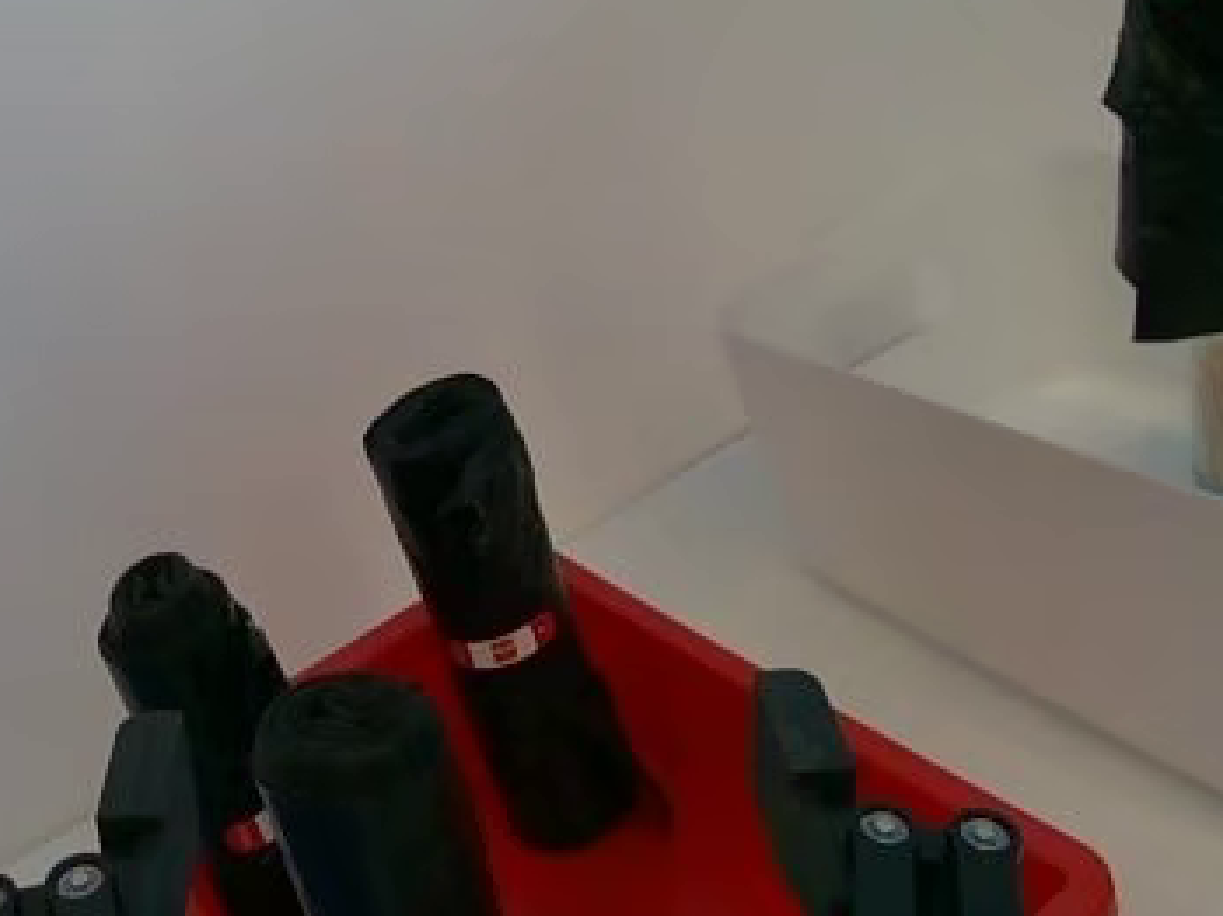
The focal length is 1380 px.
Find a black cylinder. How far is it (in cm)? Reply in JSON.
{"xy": [365, 795], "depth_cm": 27.5}
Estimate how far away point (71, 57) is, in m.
0.495
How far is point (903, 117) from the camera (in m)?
0.697
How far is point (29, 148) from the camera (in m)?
0.493
